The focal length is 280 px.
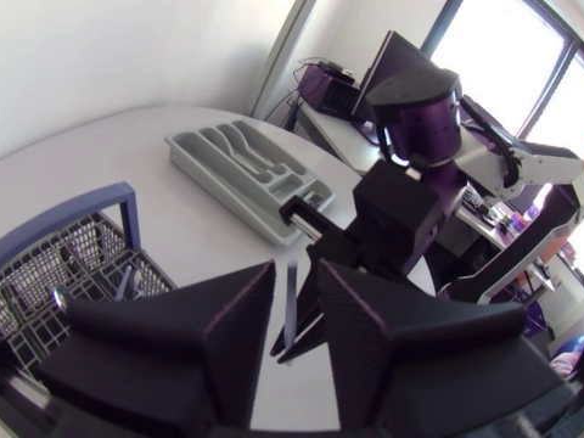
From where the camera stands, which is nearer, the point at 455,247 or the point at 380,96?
the point at 380,96

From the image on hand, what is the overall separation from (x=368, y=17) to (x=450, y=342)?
2.338 m

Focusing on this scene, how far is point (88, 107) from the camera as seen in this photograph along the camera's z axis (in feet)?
1.744

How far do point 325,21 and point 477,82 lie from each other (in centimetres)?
134.3

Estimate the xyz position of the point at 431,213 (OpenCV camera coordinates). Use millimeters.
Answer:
(74, -2, 134)

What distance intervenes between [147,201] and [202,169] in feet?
0.411

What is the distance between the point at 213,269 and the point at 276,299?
4.53 inches

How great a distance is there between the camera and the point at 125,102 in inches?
25.59

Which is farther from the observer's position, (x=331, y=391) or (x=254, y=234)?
(x=254, y=234)

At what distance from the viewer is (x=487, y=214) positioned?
4.431 feet

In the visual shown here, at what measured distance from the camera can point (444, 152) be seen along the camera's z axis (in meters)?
0.162

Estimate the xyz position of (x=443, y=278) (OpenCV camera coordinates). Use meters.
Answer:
(1.251, 0.511, 2.016)

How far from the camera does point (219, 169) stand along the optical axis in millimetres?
596

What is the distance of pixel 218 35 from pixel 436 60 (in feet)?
5.946

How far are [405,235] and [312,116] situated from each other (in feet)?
4.012

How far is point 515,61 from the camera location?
145.6 cm

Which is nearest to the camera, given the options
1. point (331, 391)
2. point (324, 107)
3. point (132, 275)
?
point (132, 275)

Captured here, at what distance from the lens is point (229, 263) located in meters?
0.458

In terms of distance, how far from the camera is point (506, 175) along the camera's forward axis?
16.5 cm

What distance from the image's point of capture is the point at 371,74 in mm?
1063

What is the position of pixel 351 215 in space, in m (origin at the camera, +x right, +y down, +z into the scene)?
(0.158, -0.007, 0.729)

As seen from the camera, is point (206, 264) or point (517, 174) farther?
point (206, 264)

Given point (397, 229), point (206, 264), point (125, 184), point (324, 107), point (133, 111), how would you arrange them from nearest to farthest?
point (397, 229), point (125, 184), point (206, 264), point (133, 111), point (324, 107)
